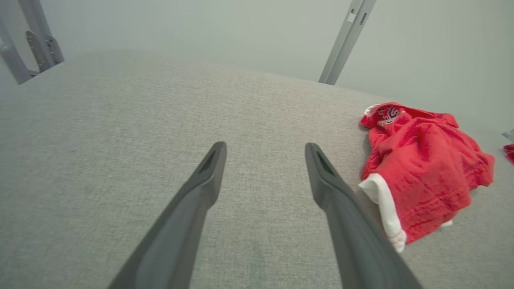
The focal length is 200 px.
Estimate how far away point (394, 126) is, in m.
0.25
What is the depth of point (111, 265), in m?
0.13
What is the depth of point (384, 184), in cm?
17.2
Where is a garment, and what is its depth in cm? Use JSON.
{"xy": [421, 168], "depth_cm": 17.8}
